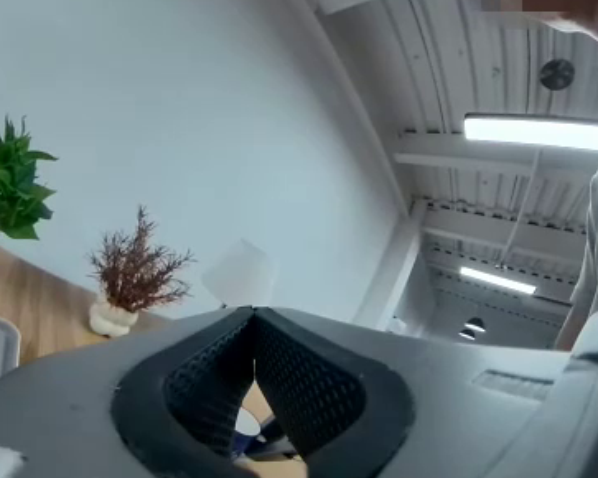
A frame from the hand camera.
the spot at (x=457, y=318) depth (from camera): 3618 mm
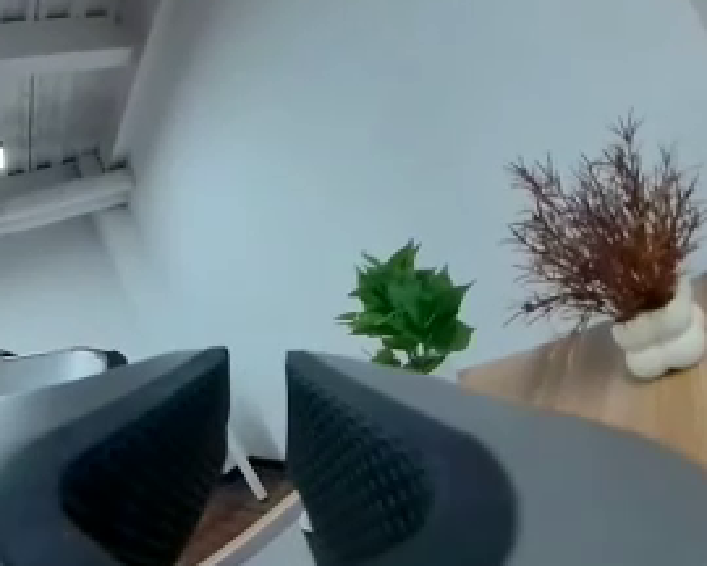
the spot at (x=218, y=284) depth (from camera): 2325 mm
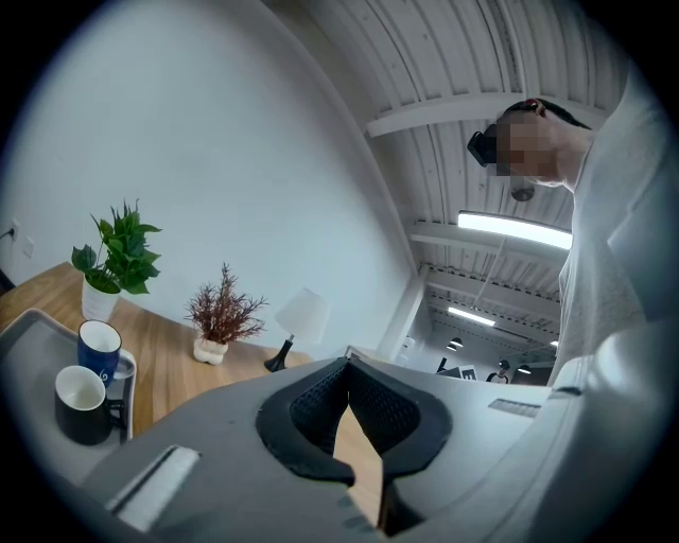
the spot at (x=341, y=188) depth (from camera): 1356 mm
